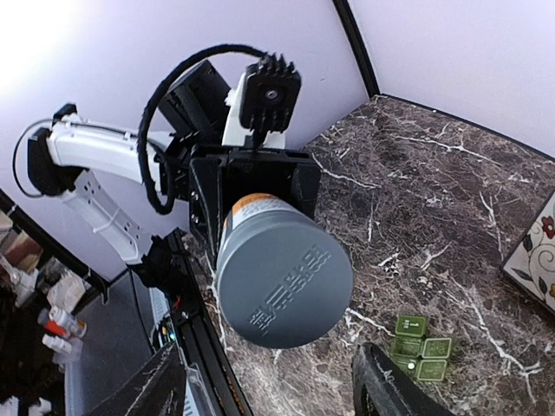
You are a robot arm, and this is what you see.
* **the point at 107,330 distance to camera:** 643 millimetres
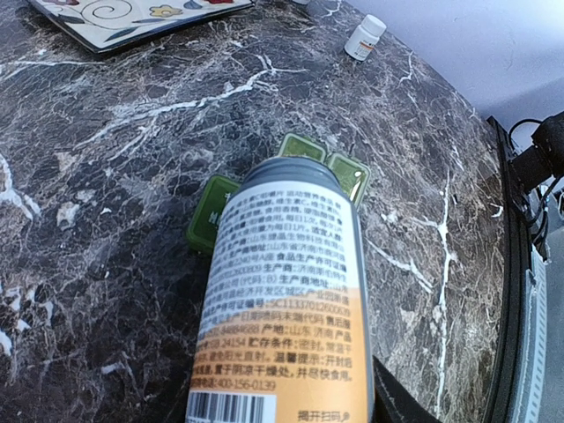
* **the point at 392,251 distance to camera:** 212 millimetres
